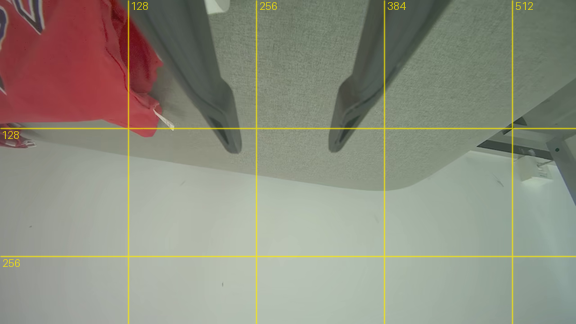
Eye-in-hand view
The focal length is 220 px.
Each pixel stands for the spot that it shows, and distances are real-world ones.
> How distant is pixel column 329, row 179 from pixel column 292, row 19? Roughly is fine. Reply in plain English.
The estimated distance from pixel column 329, row 179 to pixel column 292, row 19 is 13 inches.
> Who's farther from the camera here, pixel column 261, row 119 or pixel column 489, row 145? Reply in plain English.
Between pixel column 261, row 119 and pixel column 489, row 145, the greater distance from the camera belongs to pixel column 489, row 145.
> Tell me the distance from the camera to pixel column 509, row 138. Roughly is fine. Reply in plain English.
The camera depth at pixel column 509, row 138 is 28 inches.
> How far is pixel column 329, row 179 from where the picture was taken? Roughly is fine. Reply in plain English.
From where the picture was taken, pixel column 329, row 179 is about 18 inches away.
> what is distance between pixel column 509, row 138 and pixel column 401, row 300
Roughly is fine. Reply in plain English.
The segment joining pixel column 509, row 138 and pixel column 401, row 300 has a length of 26 inches.
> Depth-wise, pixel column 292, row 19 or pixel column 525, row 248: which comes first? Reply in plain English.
Of pixel column 292, row 19 and pixel column 525, row 248, nearest the camera position is pixel column 292, row 19.
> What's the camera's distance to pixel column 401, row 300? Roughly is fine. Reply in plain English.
As far as I can tell, pixel column 401, row 300 is 21 inches from the camera.
